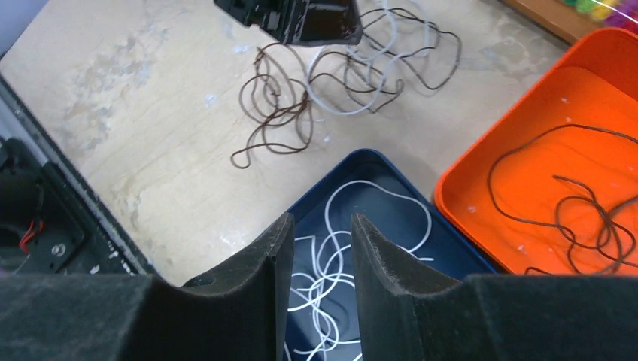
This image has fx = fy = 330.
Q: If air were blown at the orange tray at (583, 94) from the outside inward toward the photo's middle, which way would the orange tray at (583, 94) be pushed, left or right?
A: Left.
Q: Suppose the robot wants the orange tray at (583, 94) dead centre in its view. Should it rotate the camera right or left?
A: Right.
